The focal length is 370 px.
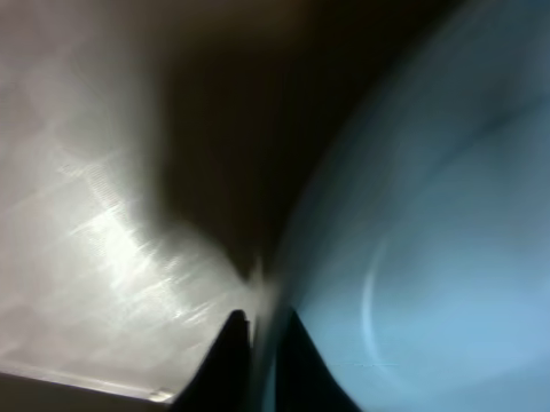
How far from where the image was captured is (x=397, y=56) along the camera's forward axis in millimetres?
94

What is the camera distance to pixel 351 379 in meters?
0.12

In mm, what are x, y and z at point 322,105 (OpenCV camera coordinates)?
(12, -26, 96)

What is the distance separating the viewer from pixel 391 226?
10.8 cm

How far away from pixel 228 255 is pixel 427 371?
0.262 feet

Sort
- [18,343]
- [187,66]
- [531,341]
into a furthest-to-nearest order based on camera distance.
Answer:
[531,341], [18,343], [187,66]

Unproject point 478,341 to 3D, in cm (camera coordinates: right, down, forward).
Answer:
(6.8, 4.6, 12.9)

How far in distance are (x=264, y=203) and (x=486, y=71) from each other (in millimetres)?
65

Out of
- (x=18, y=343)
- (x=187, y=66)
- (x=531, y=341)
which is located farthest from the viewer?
(x=531, y=341)

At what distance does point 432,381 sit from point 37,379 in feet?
0.44

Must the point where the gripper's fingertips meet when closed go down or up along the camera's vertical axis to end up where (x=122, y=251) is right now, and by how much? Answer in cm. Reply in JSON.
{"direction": "up", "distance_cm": 2.1}

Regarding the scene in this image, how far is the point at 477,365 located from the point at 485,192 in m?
0.07

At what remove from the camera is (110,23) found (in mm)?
82

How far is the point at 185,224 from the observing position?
4.11 inches

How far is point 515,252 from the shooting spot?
0.12m

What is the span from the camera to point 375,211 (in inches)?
4.19

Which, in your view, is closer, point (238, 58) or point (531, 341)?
point (238, 58)

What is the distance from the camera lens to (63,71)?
8.5 centimetres

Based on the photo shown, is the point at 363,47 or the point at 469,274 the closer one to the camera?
the point at 363,47

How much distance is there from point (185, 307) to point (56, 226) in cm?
4.5

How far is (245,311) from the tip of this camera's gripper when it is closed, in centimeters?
2.4

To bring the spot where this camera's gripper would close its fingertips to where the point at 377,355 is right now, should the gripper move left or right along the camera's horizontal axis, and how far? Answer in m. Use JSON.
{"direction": "right", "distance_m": 0.040}

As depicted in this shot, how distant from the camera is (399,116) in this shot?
0.323ft

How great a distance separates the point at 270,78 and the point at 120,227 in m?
0.06

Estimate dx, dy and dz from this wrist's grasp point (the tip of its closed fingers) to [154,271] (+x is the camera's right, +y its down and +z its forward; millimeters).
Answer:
(-29, -15, 14)

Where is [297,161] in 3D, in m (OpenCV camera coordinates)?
(0.006, -0.012, 0.100)

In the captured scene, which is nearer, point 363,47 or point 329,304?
point 363,47
